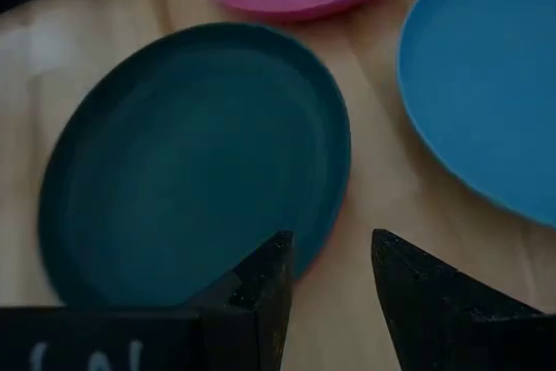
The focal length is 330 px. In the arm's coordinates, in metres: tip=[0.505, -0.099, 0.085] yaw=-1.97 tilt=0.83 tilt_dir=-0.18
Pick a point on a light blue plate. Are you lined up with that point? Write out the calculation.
Light blue plate: at (517, 72)
Going straight down, the gripper lands at: (362, 288)
Offset right in the image: about 0.102 m
Offset up in the image: about 0.120 m
Image right, in the arm's axes = (cos(yaw), sin(yaw)) = (cos(-1.97), sin(-1.97)) = (-0.389, -0.921)
Image up, in the arm's axes = (-sin(yaw), cos(yaw)) = (0.921, -0.389)
Move = offset right * image right + offset up * image up = 0.102 * (-0.389, -0.921) + 0.120 * (0.921, -0.389) = (0.071, -0.141) m
New position = tip + move = (0.505, -0.099) + (0.071, -0.141) = (0.576, -0.240) m
Distance to move = sqrt(0.071^2 + (-0.141)^2) = 0.158 m
Lined up (within 0.02 m)? 0.158 >= 0.02, so no
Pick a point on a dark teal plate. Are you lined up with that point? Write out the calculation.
Dark teal plate: at (199, 163)
Going straight down, the gripper lands at: (362, 288)
Offset right in the image: about -0.101 m
Offset up in the image: about 0.082 m
Image right, in the arm's axes = (cos(yaw), sin(yaw)) = (cos(-1.97), sin(-1.97)) = (-0.389, -0.921)
Image up, in the arm's axes = (-sin(yaw), cos(yaw)) = (0.921, -0.389)
Move = offset right * image right + offset up * image up = -0.101 * (-0.389, -0.921) + 0.082 * (0.921, -0.389) = (0.115, 0.061) m
New position = tip + move = (0.505, -0.099) + (0.115, 0.061) = (0.620, -0.038) m
Distance to move = sqrt(0.115^2 + 0.061^2) = 0.130 m
Lined up (within 0.02 m)? 0.130 >= 0.02, so no
